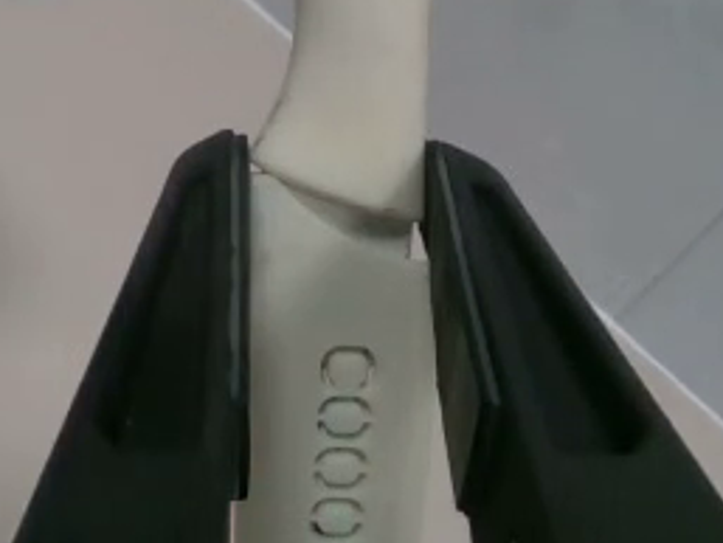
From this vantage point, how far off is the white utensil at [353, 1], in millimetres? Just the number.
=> 114
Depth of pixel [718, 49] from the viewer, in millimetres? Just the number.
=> 545
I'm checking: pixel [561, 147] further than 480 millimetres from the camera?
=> Yes
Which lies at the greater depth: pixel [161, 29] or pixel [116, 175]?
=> pixel [161, 29]
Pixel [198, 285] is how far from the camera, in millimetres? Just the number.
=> 101
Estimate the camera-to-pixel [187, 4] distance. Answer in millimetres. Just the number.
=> 715
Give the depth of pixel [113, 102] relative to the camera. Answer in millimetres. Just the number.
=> 636
